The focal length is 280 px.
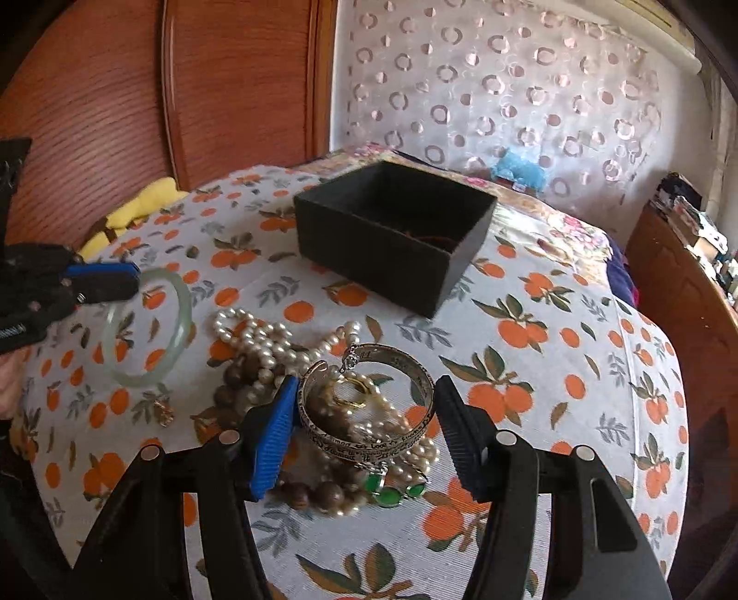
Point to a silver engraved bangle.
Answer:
(369, 443)

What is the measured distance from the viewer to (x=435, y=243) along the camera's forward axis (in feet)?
0.86

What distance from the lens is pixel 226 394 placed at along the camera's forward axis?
145mm

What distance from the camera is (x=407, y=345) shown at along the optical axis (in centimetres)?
18.1

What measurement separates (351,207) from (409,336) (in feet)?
0.48

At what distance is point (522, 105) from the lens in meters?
1.29

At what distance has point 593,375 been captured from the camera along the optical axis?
0.17m

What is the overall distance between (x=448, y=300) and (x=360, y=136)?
2242mm

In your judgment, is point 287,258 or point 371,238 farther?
point 287,258

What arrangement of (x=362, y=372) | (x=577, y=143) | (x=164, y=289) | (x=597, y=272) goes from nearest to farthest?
(x=362, y=372) < (x=164, y=289) < (x=597, y=272) < (x=577, y=143)

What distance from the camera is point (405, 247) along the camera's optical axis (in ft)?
0.55

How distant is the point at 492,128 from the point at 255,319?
2.04 metres

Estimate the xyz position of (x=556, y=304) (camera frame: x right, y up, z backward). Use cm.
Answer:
(17.1, 0.6, -21.7)

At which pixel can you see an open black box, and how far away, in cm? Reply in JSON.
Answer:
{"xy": [369, 259], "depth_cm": 19.3}

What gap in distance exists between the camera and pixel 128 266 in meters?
0.13

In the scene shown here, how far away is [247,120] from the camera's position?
0.83 meters

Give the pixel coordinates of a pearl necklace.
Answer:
(258,337)

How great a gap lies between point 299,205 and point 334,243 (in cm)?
4.0

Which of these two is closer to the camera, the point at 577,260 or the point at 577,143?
the point at 577,260

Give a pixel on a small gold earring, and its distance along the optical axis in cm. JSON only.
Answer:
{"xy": [164, 413], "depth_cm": 13.0}

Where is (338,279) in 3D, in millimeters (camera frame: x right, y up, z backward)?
(-23, 25, -221)
